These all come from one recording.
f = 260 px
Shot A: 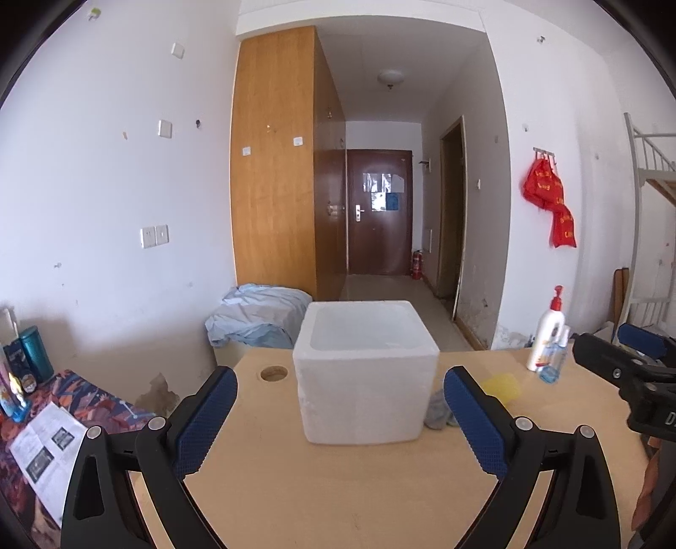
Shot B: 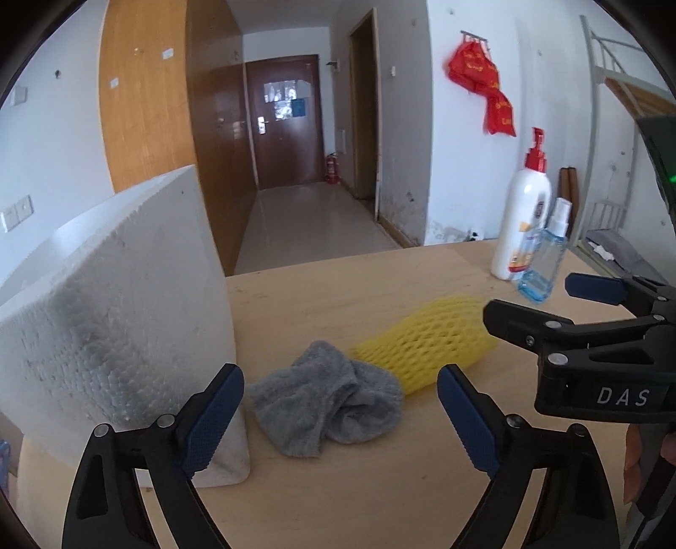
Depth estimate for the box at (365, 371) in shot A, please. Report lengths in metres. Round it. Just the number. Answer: 0.3
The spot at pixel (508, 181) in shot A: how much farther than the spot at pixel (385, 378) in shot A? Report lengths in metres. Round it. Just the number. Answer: 1.0
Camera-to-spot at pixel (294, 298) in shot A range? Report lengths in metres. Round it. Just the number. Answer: 1.6
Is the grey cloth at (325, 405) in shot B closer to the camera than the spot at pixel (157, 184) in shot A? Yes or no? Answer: Yes
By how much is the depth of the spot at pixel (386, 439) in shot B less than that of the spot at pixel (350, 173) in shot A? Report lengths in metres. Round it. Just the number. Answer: 3.6
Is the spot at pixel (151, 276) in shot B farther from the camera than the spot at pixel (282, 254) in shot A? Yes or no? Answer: No
